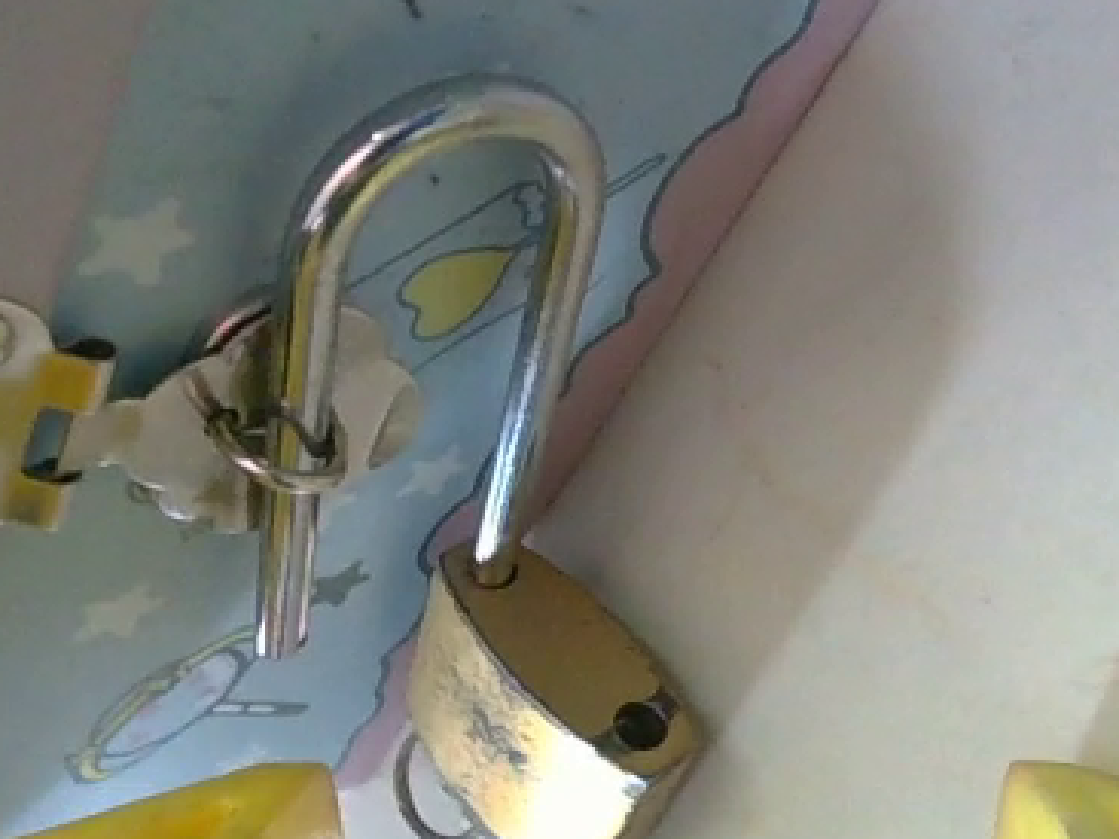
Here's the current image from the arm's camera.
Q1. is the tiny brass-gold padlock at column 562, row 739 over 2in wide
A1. no

